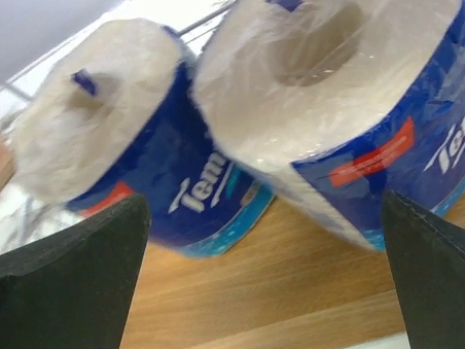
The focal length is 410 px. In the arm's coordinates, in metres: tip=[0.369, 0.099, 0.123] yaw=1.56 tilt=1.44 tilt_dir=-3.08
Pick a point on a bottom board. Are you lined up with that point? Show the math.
Bottom board: at (293, 294)
Where the gripper would land if it went straight down: (345, 265)
Offset right in the image ≈ -0.032 m
Offset up in the image ≈ -0.012 m
Image right, in the arm's axes = (cos(yaw), sin(yaw)) = (cos(1.56), sin(1.56)) = (0.011, 1.000)
Image up, in the arm's axes = (-sin(yaw), cos(yaw)) = (-1.000, 0.011)
Move = offset right * image right + offset up * image up = -0.032 * (0.011, 1.000) + (-0.012) * (-1.000, 0.011) = (0.012, -0.032) m
New position = tip + move = (0.369, 0.099) + (0.012, -0.032) = (0.381, 0.067) m
Distance to move = sqrt(0.012^2 + (-0.032)^2) = 0.034 m
Lined up (within 0.02 m)? 0.034 >= 0.02, so no
